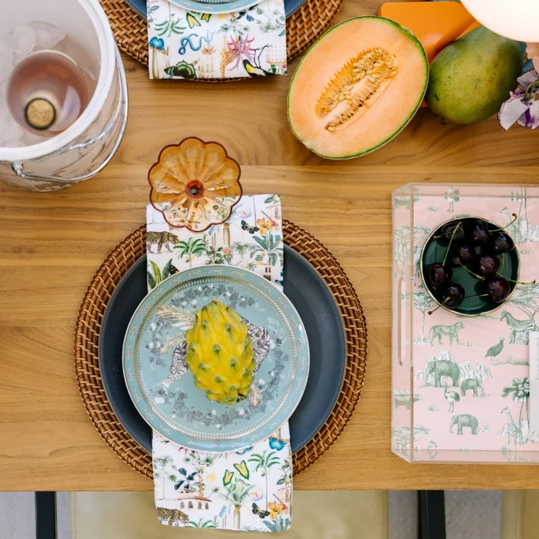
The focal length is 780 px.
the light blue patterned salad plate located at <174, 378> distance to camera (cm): 87
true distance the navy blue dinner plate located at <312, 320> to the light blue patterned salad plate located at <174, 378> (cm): 17
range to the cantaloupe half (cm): 83
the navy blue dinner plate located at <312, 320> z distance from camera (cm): 88
